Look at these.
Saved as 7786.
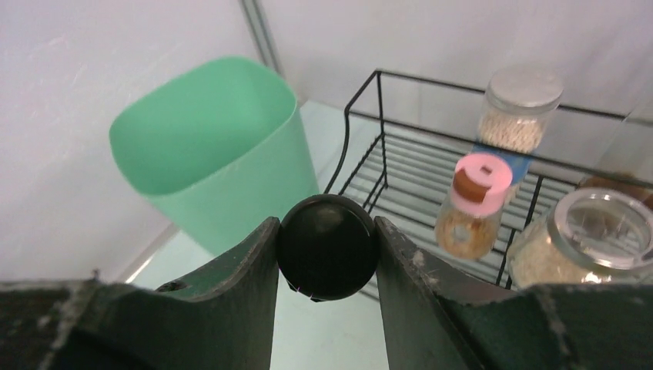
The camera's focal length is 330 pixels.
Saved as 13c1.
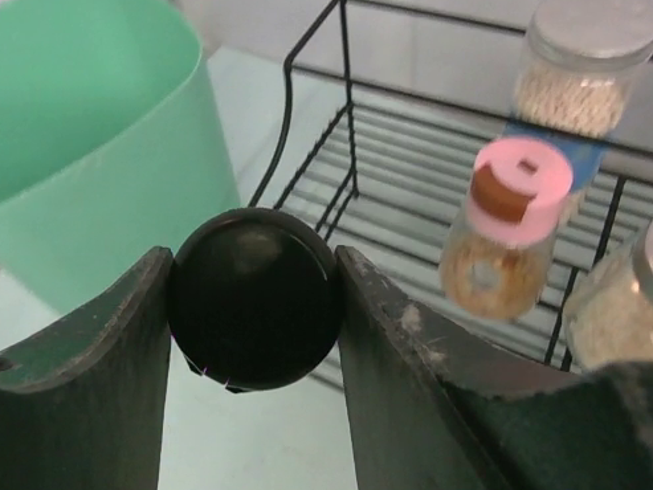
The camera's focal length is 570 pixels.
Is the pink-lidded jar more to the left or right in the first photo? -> Right.
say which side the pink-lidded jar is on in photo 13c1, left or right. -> Right.
